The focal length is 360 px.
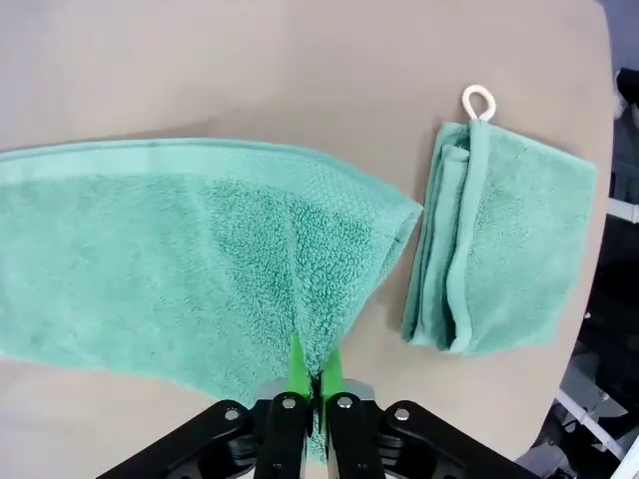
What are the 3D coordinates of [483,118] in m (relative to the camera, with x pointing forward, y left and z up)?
(0.241, -0.123, 0.098)

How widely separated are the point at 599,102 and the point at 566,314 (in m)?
0.232

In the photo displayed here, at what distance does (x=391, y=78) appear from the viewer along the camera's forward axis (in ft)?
0.743

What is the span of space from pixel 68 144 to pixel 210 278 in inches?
5.60

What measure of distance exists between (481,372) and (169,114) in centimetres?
36.1

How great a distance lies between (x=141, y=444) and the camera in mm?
288

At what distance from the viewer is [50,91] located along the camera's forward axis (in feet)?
0.606

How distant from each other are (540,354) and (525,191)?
0.685 ft

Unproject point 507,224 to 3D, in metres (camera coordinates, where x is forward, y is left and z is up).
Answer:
(0.255, -0.146, 0.019)

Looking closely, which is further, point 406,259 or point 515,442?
point 515,442

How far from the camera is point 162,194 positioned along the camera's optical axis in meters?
0.219

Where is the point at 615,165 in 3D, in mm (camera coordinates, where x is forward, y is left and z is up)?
(1303, -1442, 405)

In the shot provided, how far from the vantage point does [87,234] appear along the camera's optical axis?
0.220m

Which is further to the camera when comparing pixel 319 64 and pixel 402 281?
pixel 402 281

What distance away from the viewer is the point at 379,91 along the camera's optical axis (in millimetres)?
228

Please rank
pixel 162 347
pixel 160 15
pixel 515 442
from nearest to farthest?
pixel 160 15, pixel 162 347, pixel 515 442

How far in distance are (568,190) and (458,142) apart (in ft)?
0.384

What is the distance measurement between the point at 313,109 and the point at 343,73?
33 millimetres

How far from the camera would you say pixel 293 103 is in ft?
0.728

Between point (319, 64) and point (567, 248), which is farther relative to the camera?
point (567, 248)

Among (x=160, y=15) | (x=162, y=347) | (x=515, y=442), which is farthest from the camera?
(x=515, y=442)

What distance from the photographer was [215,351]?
252 mm

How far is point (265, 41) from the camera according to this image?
0.205 meters
